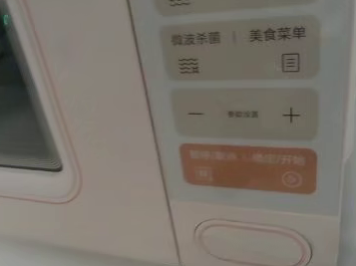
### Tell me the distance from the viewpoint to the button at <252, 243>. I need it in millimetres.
193 millimetres

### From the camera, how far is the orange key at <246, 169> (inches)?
6.8 inches

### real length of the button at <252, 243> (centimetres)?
5.6 centimetres

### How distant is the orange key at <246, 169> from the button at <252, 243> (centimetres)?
4.4 centimetres

